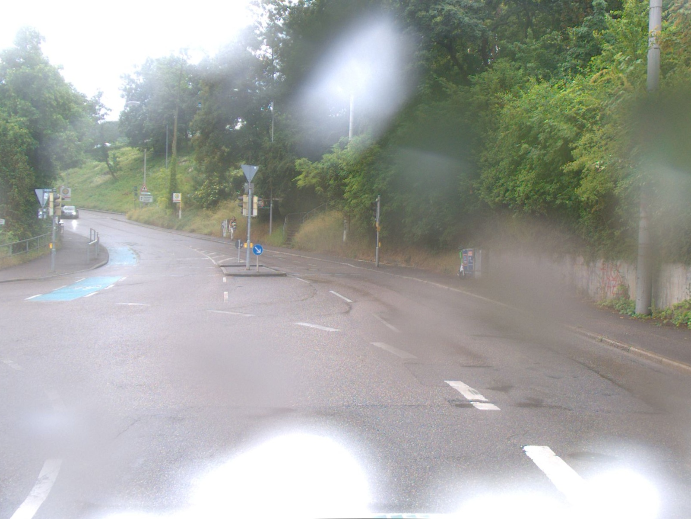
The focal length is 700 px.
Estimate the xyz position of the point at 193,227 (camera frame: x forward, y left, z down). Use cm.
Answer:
(6512, 1405, -284)

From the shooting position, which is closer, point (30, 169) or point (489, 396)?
point (489, 396)

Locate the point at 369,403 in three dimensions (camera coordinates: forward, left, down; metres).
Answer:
(7.15, -0.25, 1.41)

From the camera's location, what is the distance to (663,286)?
49.1 ft

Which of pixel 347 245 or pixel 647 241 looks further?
pixel 347 245

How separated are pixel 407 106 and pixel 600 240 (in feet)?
51.8

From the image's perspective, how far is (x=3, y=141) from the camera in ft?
109

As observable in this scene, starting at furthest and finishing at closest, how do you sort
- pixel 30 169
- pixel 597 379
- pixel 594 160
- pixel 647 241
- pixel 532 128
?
pixel 30 169, pixel 532 128, pixel 594 160, pixel 647 241, pixel 597 379

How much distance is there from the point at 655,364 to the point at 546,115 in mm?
10313

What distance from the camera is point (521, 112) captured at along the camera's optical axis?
20.1 meters

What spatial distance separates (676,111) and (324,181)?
1162 inches

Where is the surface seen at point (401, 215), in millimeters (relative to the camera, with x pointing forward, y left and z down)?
(35404, -2881, -2155)

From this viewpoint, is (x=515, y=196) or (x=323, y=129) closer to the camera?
(x=515, y=196)

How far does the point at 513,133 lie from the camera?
20.0 meters

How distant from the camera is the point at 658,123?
13.4m

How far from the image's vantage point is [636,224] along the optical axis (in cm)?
1603

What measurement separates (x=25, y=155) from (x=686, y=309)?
30.0m

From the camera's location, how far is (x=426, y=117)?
1225 inches

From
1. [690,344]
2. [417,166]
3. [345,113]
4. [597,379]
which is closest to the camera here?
[597,379]

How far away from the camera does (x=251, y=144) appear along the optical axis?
177 ft

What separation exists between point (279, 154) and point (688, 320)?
40.5 meters

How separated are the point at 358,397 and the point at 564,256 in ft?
47.7

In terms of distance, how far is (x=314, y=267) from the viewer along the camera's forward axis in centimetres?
3351
